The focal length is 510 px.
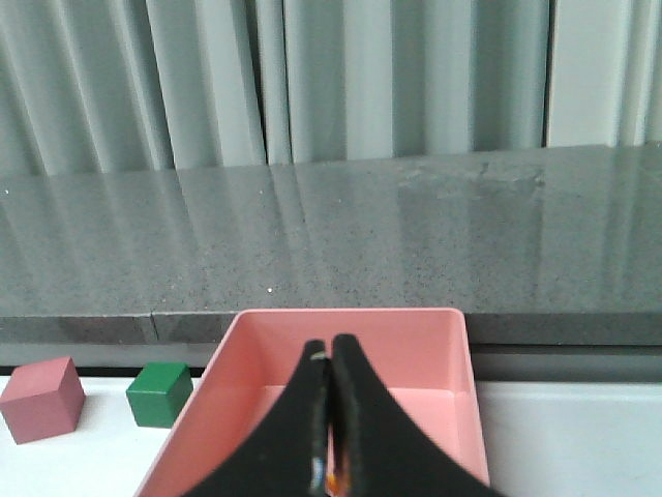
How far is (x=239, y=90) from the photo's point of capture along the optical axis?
3.613 ft

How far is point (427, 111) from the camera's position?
1118 millimetres

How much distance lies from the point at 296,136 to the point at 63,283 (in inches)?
23.89

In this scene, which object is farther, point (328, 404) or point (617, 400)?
point (617, 400)

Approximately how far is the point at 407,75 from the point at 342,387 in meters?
1.055

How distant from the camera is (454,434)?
0.502 m

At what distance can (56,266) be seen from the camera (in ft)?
2.384

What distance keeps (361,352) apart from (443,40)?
1.044m

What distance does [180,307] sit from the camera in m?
0.594

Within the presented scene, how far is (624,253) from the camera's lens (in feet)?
2.053

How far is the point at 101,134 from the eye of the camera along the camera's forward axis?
3.962 feet

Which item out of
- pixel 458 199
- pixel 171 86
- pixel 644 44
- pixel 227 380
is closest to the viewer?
pixel 227 380

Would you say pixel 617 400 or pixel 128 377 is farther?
pixel 128 377

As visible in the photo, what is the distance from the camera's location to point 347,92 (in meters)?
1.122

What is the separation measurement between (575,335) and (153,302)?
47.0 centimetres

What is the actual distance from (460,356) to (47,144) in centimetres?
114.5

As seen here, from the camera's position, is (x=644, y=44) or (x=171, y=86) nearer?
(x=644, y=44)

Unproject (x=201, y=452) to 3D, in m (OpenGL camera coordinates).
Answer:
(-0.108, -0.186, -0.440)

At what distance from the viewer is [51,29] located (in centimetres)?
114.5

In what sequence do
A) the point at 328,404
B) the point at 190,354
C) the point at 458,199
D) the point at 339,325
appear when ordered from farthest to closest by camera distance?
the point at 458,199, the point at 190,354, the point at 339,325, the point at 328,404

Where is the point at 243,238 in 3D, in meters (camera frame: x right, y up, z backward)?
(-0.127, -0.003, -0.768)

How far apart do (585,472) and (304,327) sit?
11.54 inches

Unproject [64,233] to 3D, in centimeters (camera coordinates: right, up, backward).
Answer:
(-43.3, 0.5, -84.5)
